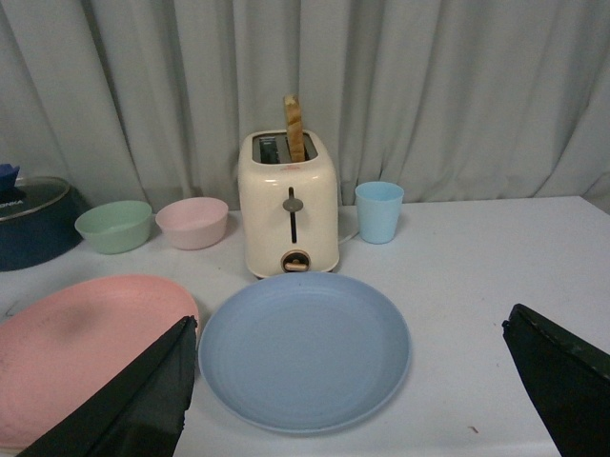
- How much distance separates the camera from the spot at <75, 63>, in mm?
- 571 millimeters
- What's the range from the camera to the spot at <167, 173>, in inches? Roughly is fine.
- 27 inches
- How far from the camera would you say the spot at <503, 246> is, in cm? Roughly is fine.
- 62 centimeters
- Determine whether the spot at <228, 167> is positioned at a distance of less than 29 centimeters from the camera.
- Nope
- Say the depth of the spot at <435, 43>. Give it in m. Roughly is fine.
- 0.58 meters
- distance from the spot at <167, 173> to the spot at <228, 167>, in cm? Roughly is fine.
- 12 centimeters
